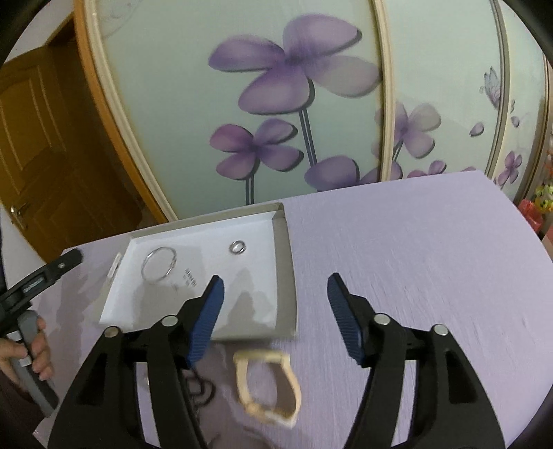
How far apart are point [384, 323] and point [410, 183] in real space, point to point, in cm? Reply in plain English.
The segment joining point [384, 323] and point [410, 183] has a length of 33.8 cm.
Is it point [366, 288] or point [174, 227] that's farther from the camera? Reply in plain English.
From the camera's viewpoint, the farther of point [366, 288] and point [174, 227] is point [174, 227].
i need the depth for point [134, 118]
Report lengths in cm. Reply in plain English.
From the lens, point [134, 118] is about 49.4 cm away.
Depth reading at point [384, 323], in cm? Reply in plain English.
Point [384, 323] has a depth from the camera of 7.1 cm.
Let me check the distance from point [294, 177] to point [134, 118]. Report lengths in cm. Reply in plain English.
The direct distance between point [294, 177] and point [134, 118] works out to 57.0 cm.
